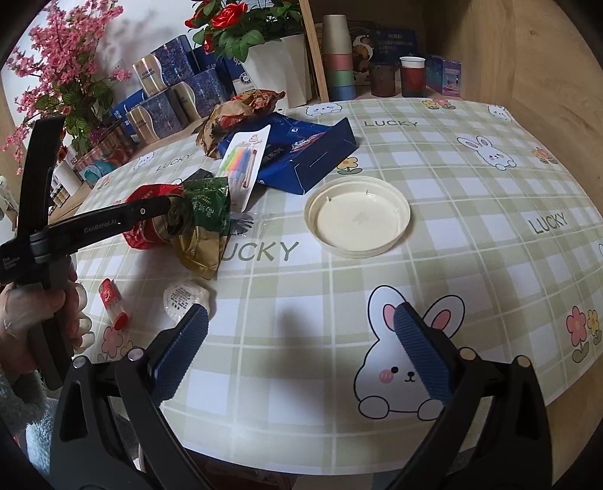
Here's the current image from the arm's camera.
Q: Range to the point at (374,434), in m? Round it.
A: 0.10 meters
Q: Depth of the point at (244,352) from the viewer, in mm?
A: 150 millimeters
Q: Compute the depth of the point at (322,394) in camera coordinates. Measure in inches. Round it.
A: 5 inches
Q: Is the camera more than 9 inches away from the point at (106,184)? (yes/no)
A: Yes
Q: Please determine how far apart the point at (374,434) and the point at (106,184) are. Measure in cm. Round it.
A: 79 centimeters
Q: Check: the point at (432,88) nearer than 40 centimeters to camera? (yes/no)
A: No
